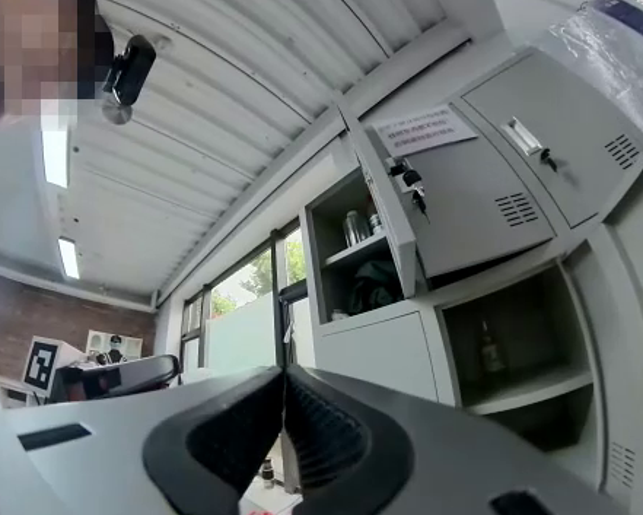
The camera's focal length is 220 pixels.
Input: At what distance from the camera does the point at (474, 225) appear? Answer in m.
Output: Approximately 0.351 meters
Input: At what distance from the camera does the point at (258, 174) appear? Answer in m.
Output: Approximately 1.874 meters
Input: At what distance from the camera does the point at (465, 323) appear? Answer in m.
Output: Approximately 0.622 meters
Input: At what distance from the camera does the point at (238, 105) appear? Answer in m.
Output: Approximately 1.293 meters
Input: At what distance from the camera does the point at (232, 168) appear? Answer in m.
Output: Approximately 1.744 meters
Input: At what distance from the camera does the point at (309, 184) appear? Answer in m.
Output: Approximately 1.698 meters
